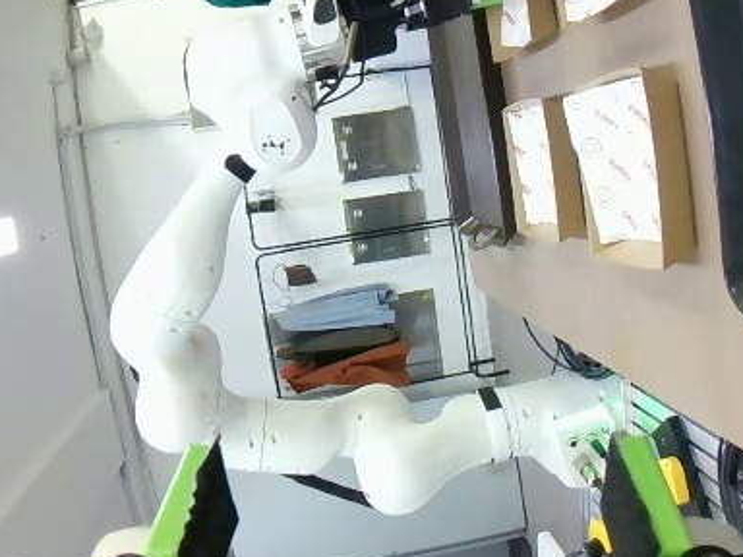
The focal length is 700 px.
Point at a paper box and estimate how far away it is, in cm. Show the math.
Pixel: (624, 120)
Endpoints: (616, 75), (651, 267)
Size in pixels = √((651 − 616)² + (267 − 75)²) = 195 px
Actual size ≈ 14.4 cm
Depth = focal length × actual size ÷ size in pixels = 700 × 14.4 ÷ 195 = 51.7 cm
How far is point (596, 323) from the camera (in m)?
0.675
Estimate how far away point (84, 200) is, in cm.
410.3
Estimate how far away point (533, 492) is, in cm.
420.5
